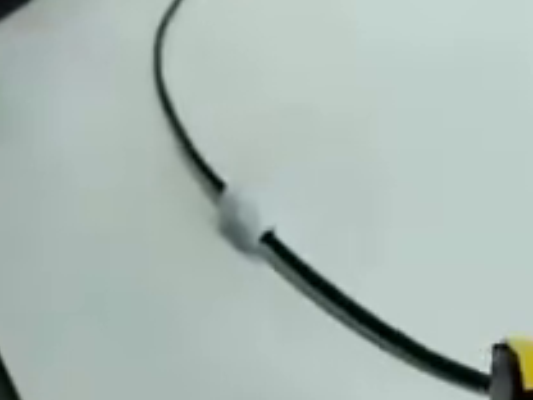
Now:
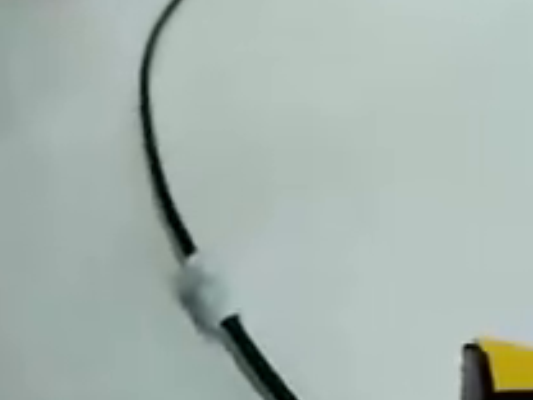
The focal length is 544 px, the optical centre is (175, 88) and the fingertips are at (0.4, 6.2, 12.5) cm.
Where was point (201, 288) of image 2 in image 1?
[236, 213]
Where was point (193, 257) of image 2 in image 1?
[225, 192]
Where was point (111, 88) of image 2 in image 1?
[127, 83]
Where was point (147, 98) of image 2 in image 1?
[163, 85]
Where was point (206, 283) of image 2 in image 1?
[240, 207]
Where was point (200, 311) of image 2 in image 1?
[239, 234]
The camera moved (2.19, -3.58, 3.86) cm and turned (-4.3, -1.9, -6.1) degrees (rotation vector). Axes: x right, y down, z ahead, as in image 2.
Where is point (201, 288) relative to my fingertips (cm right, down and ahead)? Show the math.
In image 1: (236, 213)
Lens distortion: small
Corrected for the turn = (236, 213) rotated by (4.3, 1.9, 6.1) degrees = (242, 178)
Shift in y = 178 − 288 = -110 px
Pixels from centre = 178 − 88 = 90 px
Depth = (focal length × move down − pixels from centre × move ahead) / shift = (544 × (-3.58) − 90 × 3.86) / (-110) = (-1947.52 − 347.4) / (-110) = -2294.92 / (-110) = 20.9 cm
Right of the camera ≈ 1.0 cm
Down from the camera ≈ 8.1 cm
From the fingertips = (right, down, depth) − fingertips = (1.0, 8.1, 20.9) − (0.4, 6.2, 12.5) = (0.6, 1.9, 8.4) cm
Between the fingers? no
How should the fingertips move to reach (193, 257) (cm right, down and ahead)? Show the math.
In image 1: (225, 192)
Lens distortion: small
Corrected for the turn = (225, 192) rotated by (4.3, 1.9, 6.1) degrees = (233, 156)
Shift in y = 156 − 257 = -101 px
Pixels from centre = 156 − 88 = 68 px
Depth = (focal length × move down − pixels from centre × move ahead) / shift = (544 × (-3.58) − 68 × 3.86) / (-101) = (-1947.52 − 262.48) / (-101) = -2210 / (-101) = 21.9 cm
Right of the camera ≈ 0.8 cm
Down from the camera ≈ 7.1 cm
From the fingertips = (right, down, depth) − fingertips = (0.8, 7.1, 21.9) − (0.4, 6.2, 12.5) = (0.4, 0.9, 9.4) cm
Between the fingers? no
